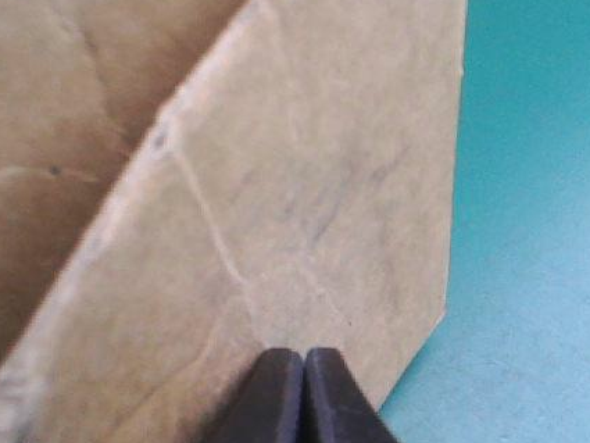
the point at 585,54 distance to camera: 13.1 inches
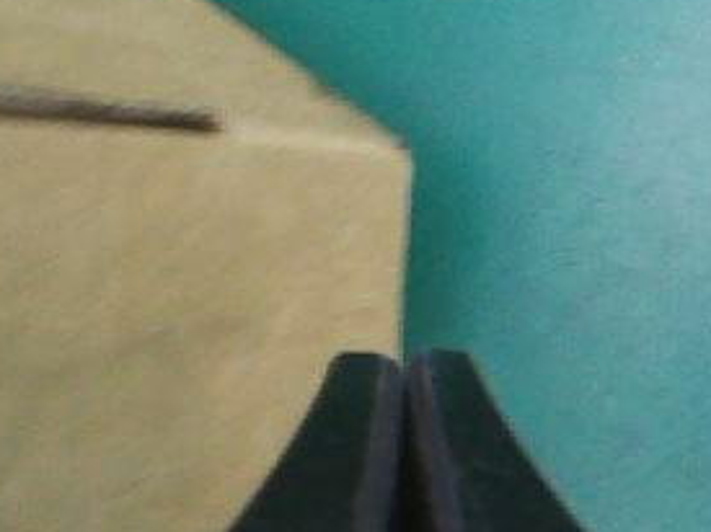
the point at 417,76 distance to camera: 10.7 inches
